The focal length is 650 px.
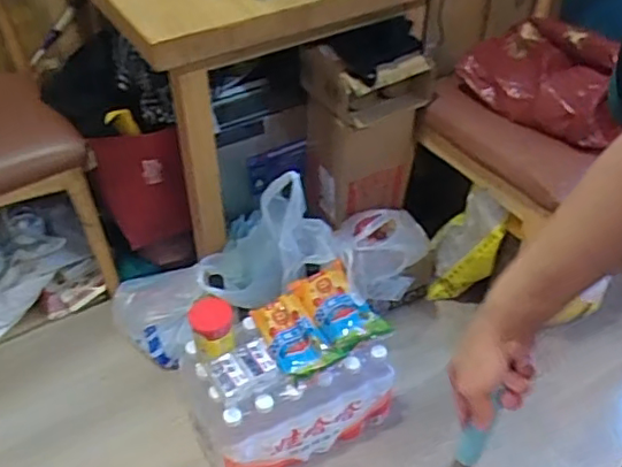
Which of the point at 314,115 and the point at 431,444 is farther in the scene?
the point at 314,115

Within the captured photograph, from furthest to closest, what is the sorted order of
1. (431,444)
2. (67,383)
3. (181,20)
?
(67,383), (431,444), (181,20)

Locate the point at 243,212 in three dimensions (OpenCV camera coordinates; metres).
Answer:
(-0.173, -0.054, 1.646)

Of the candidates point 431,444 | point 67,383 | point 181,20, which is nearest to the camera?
point 181,20

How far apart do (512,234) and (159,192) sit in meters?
0.807

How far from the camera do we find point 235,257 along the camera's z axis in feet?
4.566

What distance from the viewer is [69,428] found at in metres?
1.402

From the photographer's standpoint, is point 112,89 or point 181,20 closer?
point 181,20

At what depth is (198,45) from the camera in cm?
112.1

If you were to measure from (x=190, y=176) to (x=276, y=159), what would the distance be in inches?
8.50

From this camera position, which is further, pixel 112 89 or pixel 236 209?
pixel 236 209

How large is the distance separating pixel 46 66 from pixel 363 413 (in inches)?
49.20

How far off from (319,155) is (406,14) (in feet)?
1.342

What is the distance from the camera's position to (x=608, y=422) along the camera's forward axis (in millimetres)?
1481

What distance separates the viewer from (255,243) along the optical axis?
137.1 cm

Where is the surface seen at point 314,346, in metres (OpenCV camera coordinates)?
(0.006, 0.210, 1.198)

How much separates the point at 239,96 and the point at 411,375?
2.485 feet

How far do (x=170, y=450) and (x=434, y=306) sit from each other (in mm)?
698

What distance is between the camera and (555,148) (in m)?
1.288

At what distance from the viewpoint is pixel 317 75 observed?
57.09 inches

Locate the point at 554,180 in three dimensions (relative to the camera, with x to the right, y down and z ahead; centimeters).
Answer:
(48.0, -10.5, 127.5)

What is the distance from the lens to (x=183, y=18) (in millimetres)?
1130

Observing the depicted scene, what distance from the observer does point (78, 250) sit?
60.92 inches
